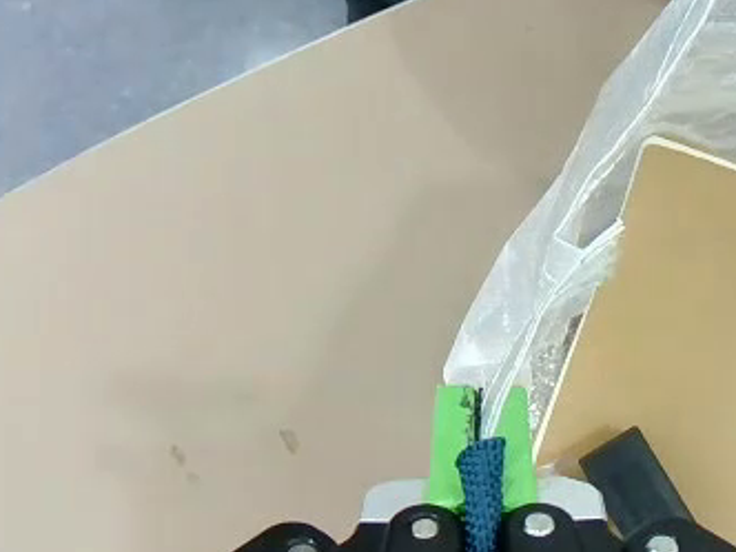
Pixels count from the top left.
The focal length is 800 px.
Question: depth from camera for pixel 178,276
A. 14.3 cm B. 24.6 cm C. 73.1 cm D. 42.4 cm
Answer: D

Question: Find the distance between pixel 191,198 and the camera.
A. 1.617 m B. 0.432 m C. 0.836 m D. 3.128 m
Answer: B

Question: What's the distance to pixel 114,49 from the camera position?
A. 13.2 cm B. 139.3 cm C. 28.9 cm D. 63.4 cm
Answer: B

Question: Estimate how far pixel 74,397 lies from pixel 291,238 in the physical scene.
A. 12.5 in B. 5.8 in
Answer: B

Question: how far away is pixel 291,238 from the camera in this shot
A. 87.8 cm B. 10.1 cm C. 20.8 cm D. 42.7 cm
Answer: D

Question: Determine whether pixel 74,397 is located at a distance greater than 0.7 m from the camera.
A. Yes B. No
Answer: B

